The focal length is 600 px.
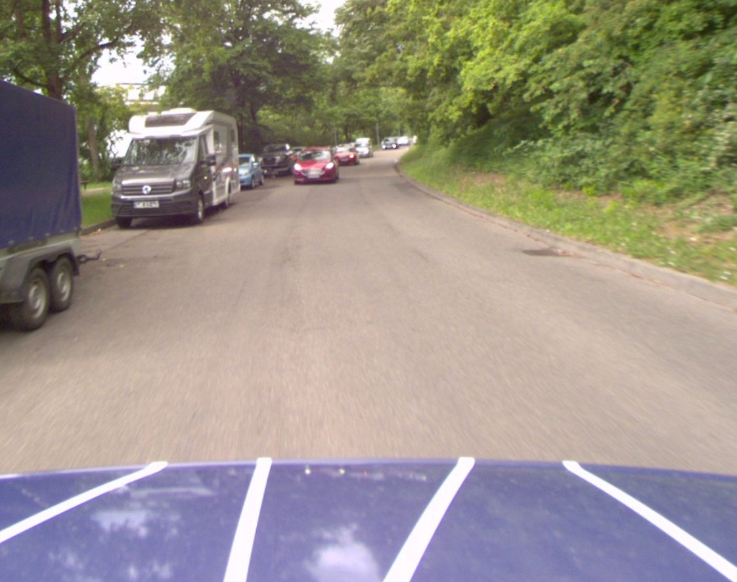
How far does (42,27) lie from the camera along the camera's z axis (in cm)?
1644

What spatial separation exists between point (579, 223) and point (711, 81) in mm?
2751

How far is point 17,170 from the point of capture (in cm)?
516

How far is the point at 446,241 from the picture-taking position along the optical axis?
10.9 meters

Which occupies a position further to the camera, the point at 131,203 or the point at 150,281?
the point at 131,203

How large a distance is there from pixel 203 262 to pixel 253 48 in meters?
22.9

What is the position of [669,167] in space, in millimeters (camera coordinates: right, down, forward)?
(4350, -1892, 9603)

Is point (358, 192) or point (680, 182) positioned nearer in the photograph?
point (680, 182)

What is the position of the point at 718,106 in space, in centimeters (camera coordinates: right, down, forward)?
(501, -275, 940)

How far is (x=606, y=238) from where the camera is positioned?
30.3 feet

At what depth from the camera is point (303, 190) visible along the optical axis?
76.2 ft

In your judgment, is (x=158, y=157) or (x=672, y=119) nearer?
(x=672, y=119)

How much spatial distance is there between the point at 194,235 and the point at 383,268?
533 centimetres

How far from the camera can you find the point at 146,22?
16259 millimetres

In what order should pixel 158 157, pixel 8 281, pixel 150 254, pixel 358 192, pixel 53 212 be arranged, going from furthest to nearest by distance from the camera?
pixel 358 192, pixel 158 157, pixel 150 254, pixel 53 212, pixel 8 281

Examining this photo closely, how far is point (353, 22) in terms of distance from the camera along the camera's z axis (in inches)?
1332

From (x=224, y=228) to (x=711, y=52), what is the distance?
9539 millimetres

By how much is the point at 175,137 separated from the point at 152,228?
2.28 metres

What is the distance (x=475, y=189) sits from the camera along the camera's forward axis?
1569cm

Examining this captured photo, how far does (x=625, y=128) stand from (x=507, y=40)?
4.44 m

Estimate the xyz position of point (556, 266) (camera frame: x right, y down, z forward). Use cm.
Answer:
(247, -41, 891)

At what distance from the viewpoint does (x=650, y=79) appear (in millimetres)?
9887

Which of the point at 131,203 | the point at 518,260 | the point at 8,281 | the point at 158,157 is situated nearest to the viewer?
the point at 8,281
